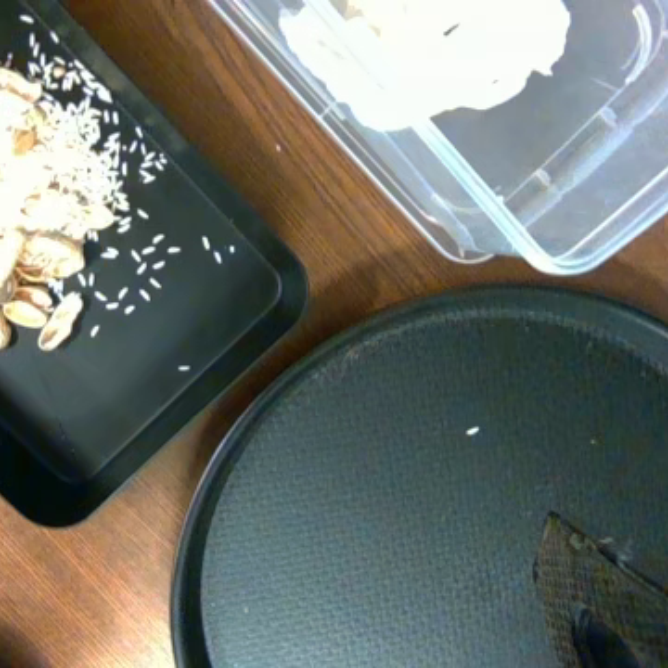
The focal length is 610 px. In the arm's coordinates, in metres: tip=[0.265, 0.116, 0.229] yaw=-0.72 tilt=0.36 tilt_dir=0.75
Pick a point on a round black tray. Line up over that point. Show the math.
Round black tray: pixel (511, 405)
Going straight down, the gripper lands at: (231, 357)
Offset right in the image ≈ 0.160 m
Offset up in the image ≈ -0.027 m
Image right, in the arm's axes = (cos(yaw), sin(yaw)) = (cos(-0.72), sin(-0.72)) = (0.752, -0.659)
Image up, in the arm's axes = (-sin(yaw), cos(yaw)) = (0.659, 0.752)
Move = offset right · image right + offset up · image up = 0.160 · (0.752, -0.659) + (-0.027) · (0.659, 0.752) = (0.103, -0.126) m
New position = tip + move = (0.265, 0.116) + (0.103, -0.126) = (0.368, -0.010) m
Distance to move = √(0.103² + (-0.126)²) = 0.163 m
Lined up before moving (within 0.02 m)? 0.163 ≥ 0.02, so no
